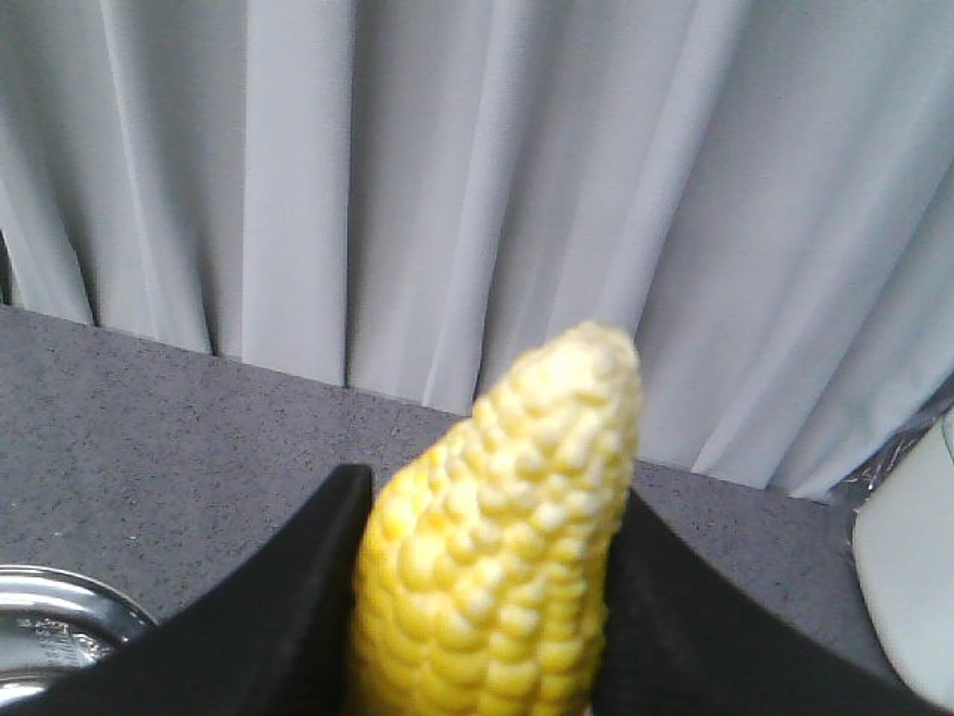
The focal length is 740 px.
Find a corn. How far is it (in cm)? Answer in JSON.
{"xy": [479, 619], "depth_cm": 9.1}
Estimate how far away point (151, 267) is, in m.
0.63
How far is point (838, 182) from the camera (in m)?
0.50
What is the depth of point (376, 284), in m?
0.64
